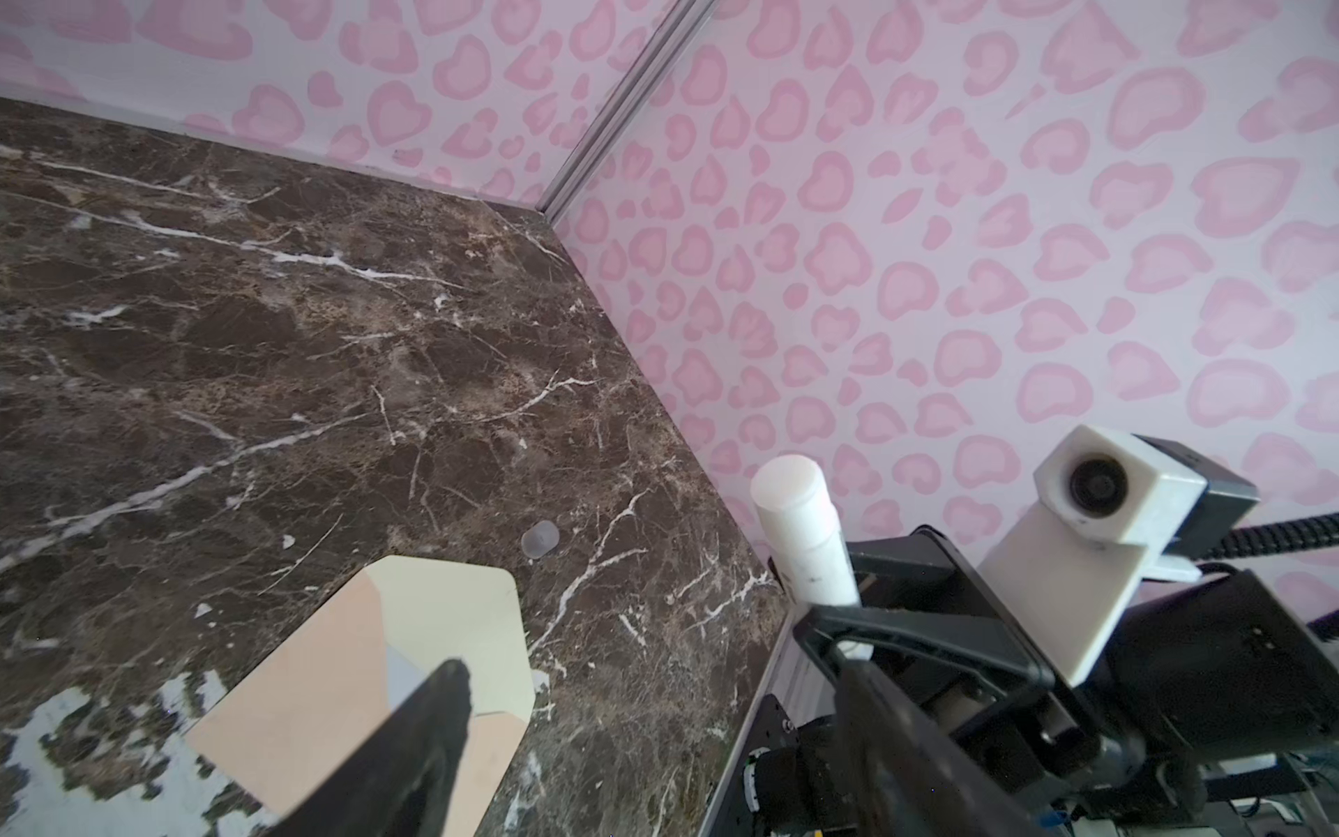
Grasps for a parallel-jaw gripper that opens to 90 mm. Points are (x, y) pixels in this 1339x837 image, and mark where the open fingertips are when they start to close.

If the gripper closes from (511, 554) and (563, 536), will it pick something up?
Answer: Yes

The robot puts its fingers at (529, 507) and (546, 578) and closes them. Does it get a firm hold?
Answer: Yes

